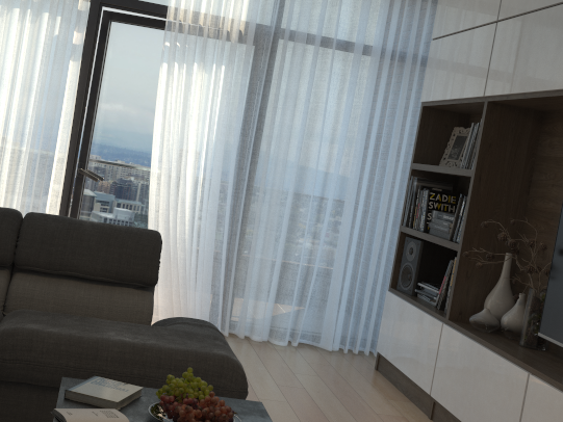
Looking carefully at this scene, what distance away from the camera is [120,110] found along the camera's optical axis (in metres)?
6.17

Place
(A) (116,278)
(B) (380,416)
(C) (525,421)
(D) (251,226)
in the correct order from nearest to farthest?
(C) (525,421) < (A) (116,278) < (B) (380,416) < (D) (251,226)

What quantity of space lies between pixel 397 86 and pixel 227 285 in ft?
5.68

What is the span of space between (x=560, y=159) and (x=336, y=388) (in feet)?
5.70

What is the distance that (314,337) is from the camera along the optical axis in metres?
6.17

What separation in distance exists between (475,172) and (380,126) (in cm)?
147

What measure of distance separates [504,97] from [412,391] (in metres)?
1.71

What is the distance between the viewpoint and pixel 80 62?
566 cm

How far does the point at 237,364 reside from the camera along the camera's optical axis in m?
3.59

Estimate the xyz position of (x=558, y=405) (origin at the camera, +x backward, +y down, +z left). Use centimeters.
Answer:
(-356, 74, -105)

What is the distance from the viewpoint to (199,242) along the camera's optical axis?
579cm

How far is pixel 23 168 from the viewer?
5638 mm

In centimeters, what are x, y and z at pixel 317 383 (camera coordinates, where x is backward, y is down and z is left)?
(-520, 96, -20)

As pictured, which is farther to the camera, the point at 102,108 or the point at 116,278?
the point at 102,108

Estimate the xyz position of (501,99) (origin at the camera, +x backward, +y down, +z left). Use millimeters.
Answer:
(-4571, -553, -1083)

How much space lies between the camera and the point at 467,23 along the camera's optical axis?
5126 millimetres

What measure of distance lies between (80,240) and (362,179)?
2.40 metres

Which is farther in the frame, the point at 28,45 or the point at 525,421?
the point at 28,45

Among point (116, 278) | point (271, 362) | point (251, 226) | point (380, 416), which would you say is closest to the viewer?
point (116, 278)

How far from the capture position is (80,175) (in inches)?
241

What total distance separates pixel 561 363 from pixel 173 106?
9.45ft

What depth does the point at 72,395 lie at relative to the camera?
290cm

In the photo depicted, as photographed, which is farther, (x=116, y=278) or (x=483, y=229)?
(x=483, y=229)
